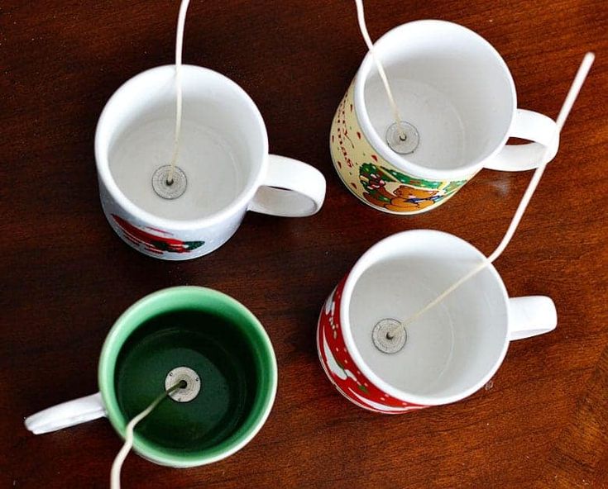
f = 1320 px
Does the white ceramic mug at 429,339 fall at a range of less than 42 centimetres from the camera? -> No.
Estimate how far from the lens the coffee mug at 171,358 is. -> Approximately 63.1 centimetres.
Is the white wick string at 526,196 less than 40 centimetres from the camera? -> No.
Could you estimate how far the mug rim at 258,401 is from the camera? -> Approximately 57.9 centimetres.
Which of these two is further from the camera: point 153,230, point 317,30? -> Point 317,30.
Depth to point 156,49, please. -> Approximately 66.5 centimetres.
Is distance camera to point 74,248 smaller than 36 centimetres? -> No.
